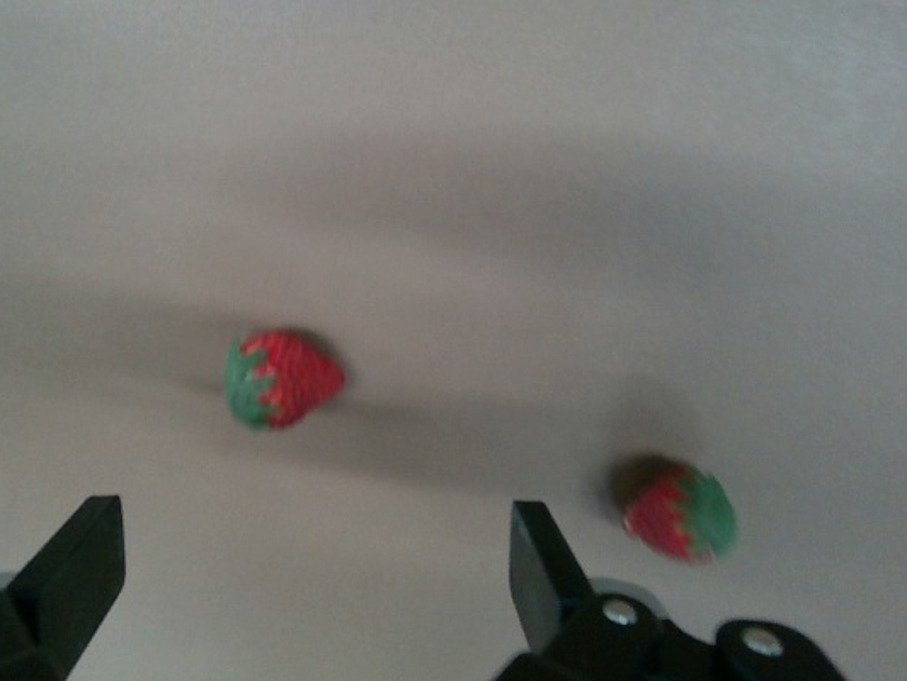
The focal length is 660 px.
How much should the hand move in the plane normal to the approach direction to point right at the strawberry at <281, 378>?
Left by 1.5 cm, up by 2.3 cm.
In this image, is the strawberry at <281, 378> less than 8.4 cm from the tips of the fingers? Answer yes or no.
Yes.
